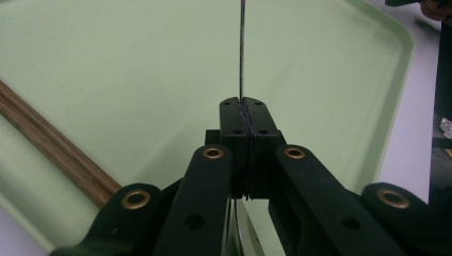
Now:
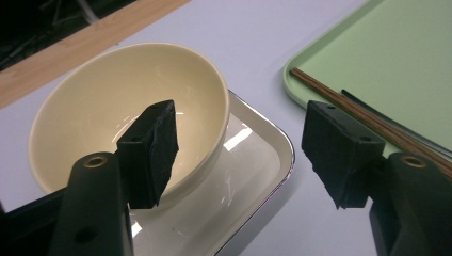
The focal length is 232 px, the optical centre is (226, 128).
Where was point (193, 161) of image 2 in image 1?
out of view
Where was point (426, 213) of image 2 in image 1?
on the gripper
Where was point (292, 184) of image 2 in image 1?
out of view
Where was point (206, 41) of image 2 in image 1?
out of view
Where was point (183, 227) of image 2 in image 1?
out of view
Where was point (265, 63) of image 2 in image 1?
out of view
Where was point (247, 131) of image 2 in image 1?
out of view
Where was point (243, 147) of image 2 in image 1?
out of view
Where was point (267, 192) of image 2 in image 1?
out of view
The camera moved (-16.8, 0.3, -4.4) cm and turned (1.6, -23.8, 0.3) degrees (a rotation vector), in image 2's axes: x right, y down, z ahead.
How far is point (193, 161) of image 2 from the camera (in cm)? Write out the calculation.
Same point in image 1: out of view, so can't triangulate
Depth by eye ≈ 19.2 cm
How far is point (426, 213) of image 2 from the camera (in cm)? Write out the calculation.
Same point in image 1: it moves with the camera, so can't triangulate
Depth by eye ≈ 5.3 cm
